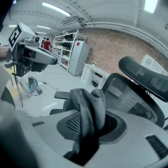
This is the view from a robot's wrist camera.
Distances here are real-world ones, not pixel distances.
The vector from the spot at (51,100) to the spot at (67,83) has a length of 81.8cm.
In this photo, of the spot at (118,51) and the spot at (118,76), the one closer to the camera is the spot at (118,76).
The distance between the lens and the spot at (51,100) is 101.4cm.
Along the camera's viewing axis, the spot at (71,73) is 241.3cm out.
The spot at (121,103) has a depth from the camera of 27.6cm.
